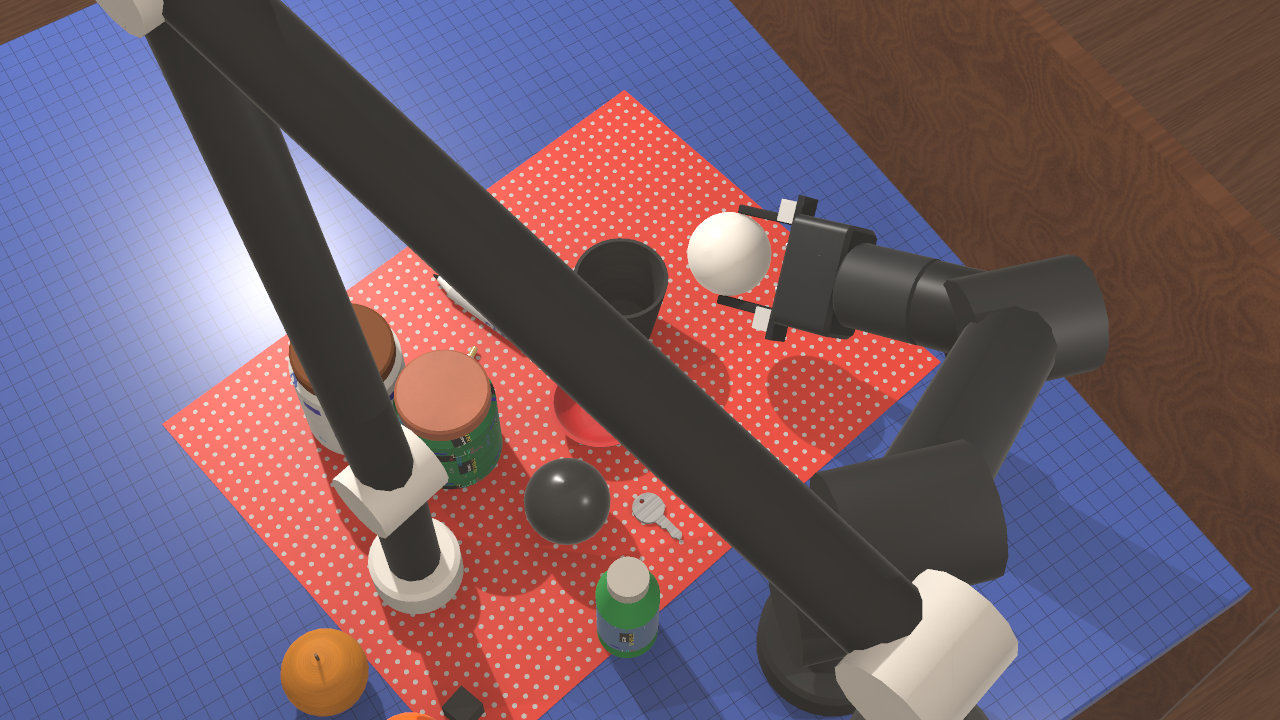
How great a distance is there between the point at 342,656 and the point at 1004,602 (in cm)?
50.1

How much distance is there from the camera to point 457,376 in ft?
3.86

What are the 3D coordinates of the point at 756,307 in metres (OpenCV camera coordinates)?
(0.090, -0.040, 1.200)

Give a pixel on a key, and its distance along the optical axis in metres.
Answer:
(653, 513), 1.229 metres

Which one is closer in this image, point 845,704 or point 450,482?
point 845,704

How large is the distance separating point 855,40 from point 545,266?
0.97m

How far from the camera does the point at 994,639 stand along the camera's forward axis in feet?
2.11

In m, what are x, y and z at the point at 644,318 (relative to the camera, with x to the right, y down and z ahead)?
(0.004, -0.033, 1.243)

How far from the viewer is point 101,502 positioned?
1.23 m

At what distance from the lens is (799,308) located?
45.70 inches

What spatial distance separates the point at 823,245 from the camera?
1152mm

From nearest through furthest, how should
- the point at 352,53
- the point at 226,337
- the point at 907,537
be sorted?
the point at 907,537
the point at 226,337
the point at 352,53

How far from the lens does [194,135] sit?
75.9 cm

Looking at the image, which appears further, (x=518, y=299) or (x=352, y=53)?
(x=352, y=53)

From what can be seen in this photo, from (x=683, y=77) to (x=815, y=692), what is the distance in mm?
601

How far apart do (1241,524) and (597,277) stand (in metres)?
0.61

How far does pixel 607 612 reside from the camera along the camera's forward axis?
110.9 centimetres

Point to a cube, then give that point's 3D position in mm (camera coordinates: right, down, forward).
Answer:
[463, 706], at (-128, 252, 1133)

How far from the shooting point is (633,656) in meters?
1.17
